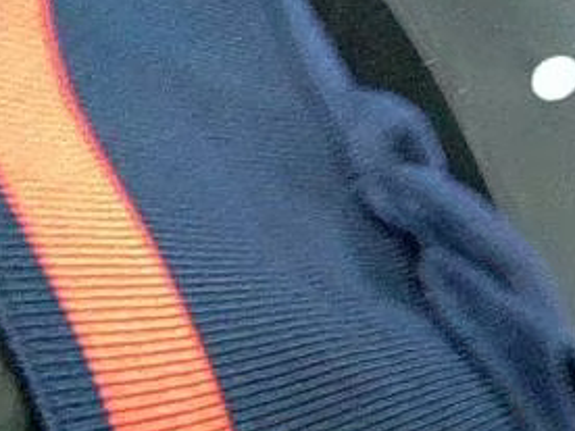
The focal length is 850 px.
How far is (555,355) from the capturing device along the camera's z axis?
0.116 m

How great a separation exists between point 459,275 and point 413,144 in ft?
0.098

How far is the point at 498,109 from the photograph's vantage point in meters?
0.358

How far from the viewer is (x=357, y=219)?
12.9cm

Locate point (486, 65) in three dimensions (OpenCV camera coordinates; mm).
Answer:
(88, -66, 364)

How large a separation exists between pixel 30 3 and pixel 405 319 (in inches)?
2.36

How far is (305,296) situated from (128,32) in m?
0.044

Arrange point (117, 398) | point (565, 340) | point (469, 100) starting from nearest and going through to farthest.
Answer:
point (117, 398)
point (565, 340)
point (469, 100)

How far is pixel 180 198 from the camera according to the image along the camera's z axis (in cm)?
9.4

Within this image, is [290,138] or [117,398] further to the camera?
[290,138]

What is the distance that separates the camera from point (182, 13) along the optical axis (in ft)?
0.420

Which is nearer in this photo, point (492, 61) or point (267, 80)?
point (267, 80)

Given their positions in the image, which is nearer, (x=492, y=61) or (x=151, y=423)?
(x=151, y=423)

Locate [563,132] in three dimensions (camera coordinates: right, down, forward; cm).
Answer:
(12.3, -3.7, 36.8)

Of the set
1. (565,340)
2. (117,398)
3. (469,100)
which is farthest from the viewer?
(469,100)

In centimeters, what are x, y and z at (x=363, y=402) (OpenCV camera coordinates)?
(0.8, 2.1, 9.2)

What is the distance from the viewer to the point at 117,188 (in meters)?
0.086

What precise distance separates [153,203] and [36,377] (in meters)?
0.027

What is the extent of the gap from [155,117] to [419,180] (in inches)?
1.84

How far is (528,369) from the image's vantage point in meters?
0.115

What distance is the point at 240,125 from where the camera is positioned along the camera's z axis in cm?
12.4

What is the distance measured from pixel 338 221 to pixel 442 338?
0.081ft

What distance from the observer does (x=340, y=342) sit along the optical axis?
94 millimetres
